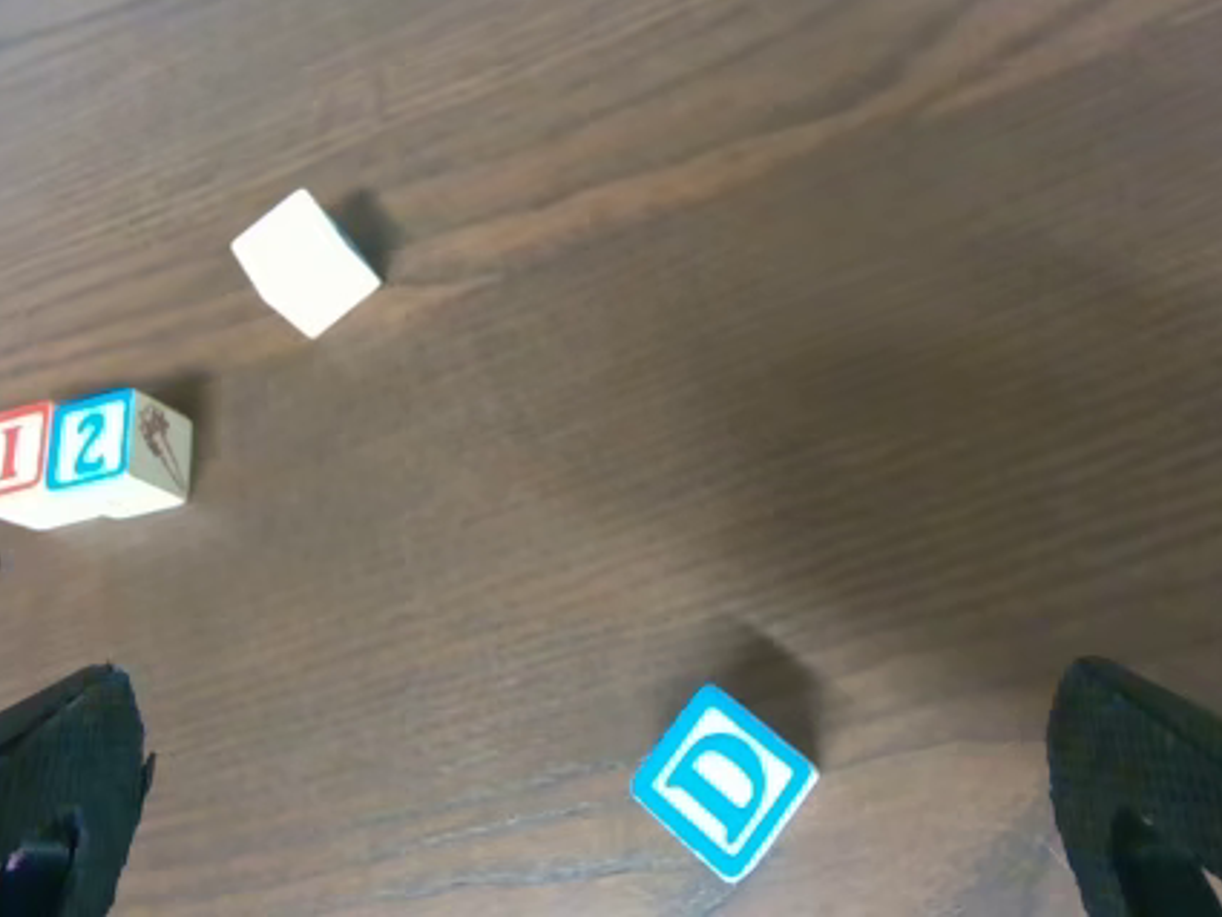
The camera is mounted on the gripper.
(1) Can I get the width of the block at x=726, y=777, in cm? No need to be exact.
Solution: 3
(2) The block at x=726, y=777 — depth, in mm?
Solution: 200
